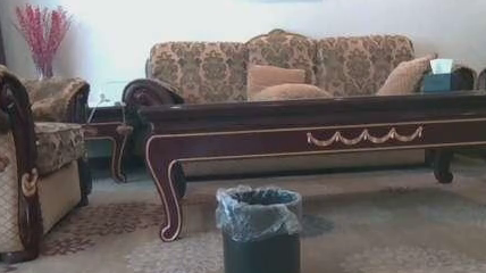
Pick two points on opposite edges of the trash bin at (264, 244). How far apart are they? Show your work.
Actual size ≈ 20.0 cm
Edges: (224, 244), (299, 244)
Size in the image = 299 − 224 = 75 px
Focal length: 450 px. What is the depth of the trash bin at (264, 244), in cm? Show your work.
Distance from the camera = focal length × actual size / size in the image = 450 × 20.0 / 75 = 120.0 cm
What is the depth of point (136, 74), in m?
3.616
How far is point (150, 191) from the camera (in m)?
2.680
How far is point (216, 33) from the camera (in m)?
3.656
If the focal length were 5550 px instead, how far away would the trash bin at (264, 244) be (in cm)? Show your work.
Distance from the camera = focal length × actual size / size in the image = 5550 × 20.0 / 75 = 1480.0 cm
